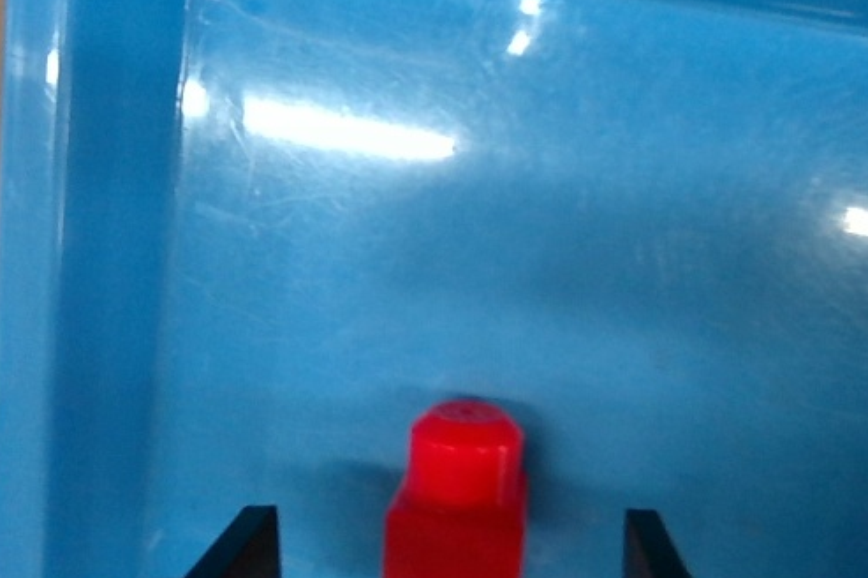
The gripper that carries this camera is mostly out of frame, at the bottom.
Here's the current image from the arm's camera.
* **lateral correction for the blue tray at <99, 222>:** 8 cm left
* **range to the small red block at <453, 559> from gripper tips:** 1 cm
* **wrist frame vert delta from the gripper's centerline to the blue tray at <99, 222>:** 8 cm up
